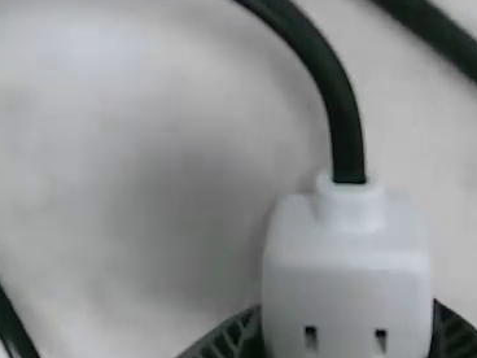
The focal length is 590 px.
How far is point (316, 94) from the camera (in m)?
0.089
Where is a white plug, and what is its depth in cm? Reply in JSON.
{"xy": [348, 293], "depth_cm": 9.9}
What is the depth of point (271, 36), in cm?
8.3
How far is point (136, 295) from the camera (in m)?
0.121
